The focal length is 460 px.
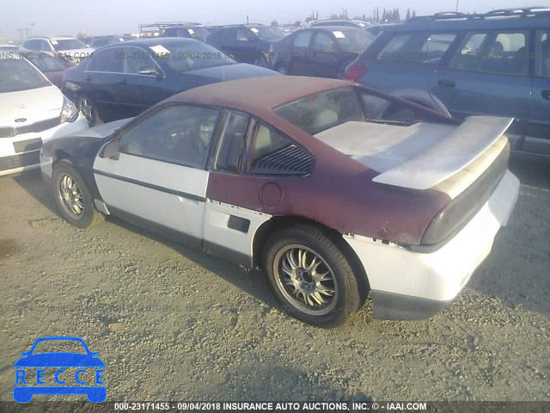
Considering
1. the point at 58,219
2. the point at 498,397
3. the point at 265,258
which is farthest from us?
the point at 58,219

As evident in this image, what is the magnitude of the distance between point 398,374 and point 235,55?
40.8 feet

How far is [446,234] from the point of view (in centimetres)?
234

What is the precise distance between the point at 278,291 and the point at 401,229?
104cm

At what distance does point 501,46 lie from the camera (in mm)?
4824

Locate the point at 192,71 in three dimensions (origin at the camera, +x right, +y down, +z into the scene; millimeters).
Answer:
(-1224, -2005, 6844)

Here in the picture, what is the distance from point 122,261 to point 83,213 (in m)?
0.81

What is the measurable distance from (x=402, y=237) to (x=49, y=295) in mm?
2607

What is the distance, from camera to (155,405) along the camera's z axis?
243cm

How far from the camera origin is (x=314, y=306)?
2.90 metres

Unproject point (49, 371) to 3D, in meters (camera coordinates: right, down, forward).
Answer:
(-1.33, 0.97, 2.70)

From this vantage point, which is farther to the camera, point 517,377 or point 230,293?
point 230,293

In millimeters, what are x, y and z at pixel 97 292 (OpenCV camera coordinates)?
(-1317, 635, 3406)

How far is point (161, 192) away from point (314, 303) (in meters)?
1.38

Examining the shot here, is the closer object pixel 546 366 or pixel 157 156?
pixel 546 366

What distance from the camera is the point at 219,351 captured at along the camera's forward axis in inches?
109

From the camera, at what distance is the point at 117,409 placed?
242 centimetres

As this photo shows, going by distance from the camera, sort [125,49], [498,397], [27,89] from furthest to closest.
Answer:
[125,49] → [27,89] → [498,397]

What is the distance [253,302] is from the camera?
10.5ft

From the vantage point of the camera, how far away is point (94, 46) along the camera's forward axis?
1923 centimetres

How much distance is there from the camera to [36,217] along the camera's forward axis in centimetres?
475

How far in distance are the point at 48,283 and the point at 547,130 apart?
15.5 ft

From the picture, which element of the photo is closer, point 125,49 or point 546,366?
point 546,366
